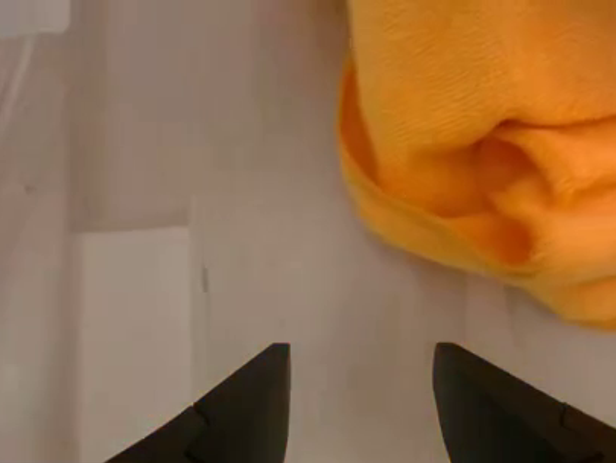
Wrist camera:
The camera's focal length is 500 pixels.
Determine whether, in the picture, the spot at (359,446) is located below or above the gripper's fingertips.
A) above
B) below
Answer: B)
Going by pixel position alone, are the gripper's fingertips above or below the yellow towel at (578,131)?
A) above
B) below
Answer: B)
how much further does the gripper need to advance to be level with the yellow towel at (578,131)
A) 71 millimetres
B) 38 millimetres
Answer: B)
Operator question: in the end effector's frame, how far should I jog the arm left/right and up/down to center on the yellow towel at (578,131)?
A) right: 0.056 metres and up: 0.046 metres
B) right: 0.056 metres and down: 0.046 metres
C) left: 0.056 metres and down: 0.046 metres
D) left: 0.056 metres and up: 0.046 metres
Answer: A)
